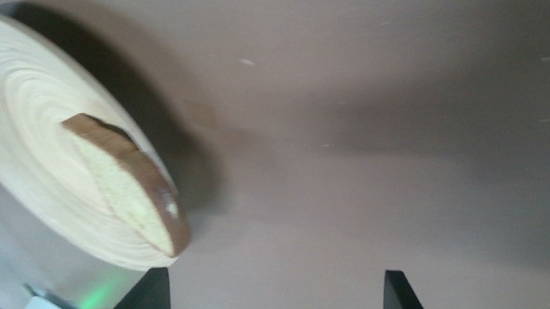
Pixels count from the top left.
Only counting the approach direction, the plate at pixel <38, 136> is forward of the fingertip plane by 0.23 meters.
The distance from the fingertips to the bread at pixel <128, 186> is 0.18 meters.
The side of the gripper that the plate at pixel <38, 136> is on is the left.
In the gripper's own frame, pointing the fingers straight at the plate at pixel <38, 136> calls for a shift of 0.27 meters to the left and 0.04 meters up.
